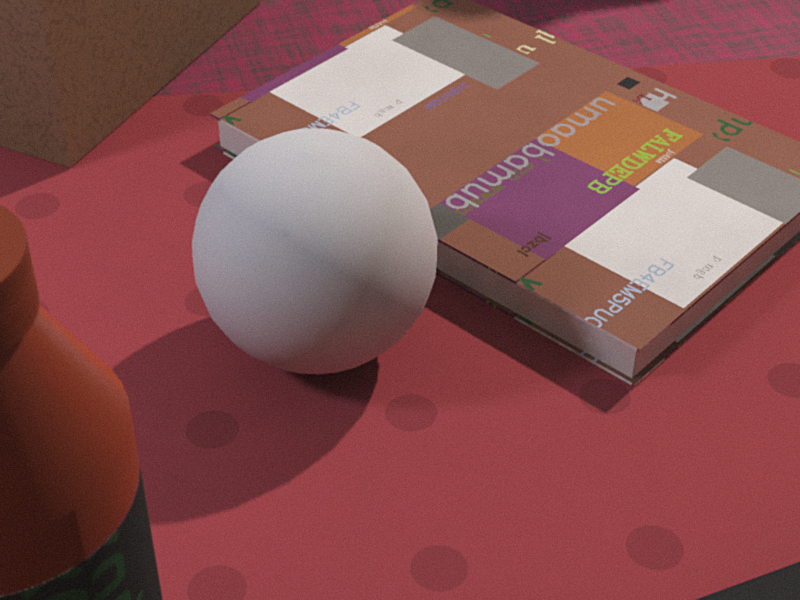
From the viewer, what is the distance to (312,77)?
494 millimetres

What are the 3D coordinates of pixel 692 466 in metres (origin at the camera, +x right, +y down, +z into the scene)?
(0.077, 0.044, 0.373)

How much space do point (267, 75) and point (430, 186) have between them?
10.7cm

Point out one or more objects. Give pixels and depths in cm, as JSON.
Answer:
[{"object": "ball", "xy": [314, 251], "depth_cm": 35.5}]

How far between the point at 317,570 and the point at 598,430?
0.288 ft

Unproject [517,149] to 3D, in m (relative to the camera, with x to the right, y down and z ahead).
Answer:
(0.038, -0.049, 0.460)

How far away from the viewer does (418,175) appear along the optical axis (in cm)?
44.9

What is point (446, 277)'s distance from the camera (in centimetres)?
43.1

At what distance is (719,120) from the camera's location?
47.4 cm

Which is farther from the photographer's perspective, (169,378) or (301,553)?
(169,378)

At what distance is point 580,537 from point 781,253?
0.134 m

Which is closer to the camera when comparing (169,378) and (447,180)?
(169,378)

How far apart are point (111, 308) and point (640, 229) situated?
0.160m

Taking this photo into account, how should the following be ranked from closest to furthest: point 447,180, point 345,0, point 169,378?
point 169,378
point 447,180
point 345,0

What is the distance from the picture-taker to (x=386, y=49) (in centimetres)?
50.8

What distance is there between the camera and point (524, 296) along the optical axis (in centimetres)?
41.2

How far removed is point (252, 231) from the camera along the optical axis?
0.358 meters

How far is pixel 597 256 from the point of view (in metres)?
0.418
